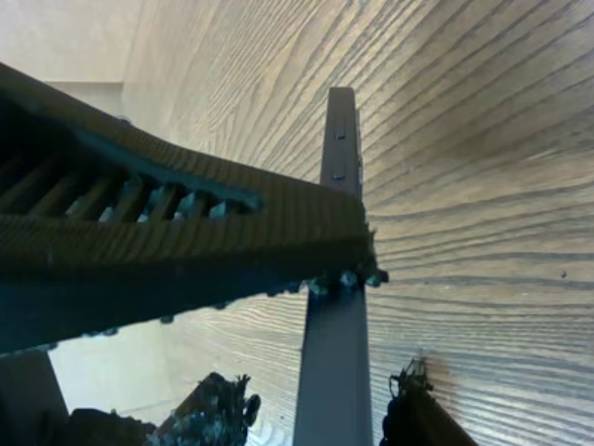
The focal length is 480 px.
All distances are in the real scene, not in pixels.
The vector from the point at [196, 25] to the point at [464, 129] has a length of 36.0cm.
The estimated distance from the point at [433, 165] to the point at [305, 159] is 11.6cm.
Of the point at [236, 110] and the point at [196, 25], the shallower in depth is the point at [236, 110].
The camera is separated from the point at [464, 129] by 19.0cm.
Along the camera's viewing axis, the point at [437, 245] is 21.4cm out.
